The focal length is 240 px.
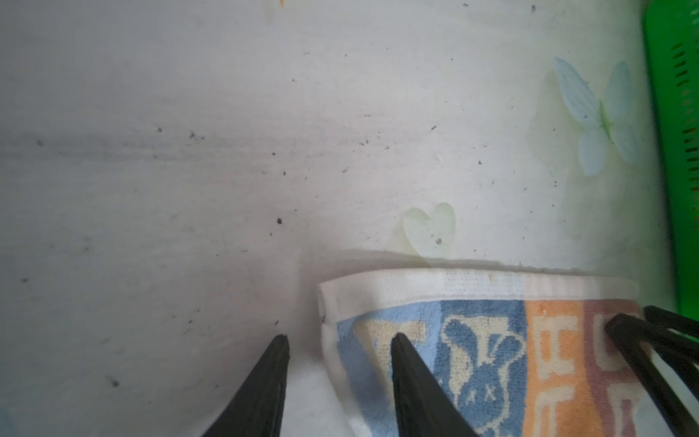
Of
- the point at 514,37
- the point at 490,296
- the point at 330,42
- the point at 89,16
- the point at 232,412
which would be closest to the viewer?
the point at 232,412

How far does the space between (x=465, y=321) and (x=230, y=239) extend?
0.120 meters

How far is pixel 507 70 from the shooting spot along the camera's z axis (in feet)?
0.506

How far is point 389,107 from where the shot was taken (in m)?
0.122

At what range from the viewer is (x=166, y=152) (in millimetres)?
88

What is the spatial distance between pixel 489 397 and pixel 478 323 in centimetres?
3.7

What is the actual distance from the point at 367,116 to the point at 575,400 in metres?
0.206

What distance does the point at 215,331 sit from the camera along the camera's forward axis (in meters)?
0.091

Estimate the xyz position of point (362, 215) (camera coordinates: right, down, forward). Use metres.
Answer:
(0.010, 0.002, 0.114)

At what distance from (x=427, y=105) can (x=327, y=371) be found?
12.9cm

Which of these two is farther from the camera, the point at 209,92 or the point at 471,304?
the point at 471,304

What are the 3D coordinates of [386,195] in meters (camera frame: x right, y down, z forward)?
(0.022, -0.007, 0.119)

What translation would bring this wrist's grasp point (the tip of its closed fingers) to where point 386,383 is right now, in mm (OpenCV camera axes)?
(21, 20, 14)

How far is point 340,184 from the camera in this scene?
0.363ft

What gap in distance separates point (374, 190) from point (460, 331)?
3.21 inches

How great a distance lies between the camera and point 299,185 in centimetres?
10.4

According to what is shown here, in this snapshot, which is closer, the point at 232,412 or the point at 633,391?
the point at 232,412

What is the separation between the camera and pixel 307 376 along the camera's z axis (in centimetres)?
10.1

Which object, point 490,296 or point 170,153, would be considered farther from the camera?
point 490,296

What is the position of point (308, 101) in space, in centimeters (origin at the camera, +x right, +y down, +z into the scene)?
(-1.4, -4.5, 10.8)

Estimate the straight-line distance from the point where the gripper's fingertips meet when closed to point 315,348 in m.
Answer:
0.014

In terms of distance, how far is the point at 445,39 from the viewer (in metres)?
0.137

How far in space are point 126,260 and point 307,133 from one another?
79mm

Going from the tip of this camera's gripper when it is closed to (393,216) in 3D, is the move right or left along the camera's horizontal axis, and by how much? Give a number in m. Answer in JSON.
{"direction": "right", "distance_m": 0.026}

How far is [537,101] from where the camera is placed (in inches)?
6.41

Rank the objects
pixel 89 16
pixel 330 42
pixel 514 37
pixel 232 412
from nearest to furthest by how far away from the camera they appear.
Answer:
pixel 232 412, pixel 89 16, pixel 330 42, pixel 514 37

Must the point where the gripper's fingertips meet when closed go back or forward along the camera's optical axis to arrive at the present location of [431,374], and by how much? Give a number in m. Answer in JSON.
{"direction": "back", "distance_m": 0.022}
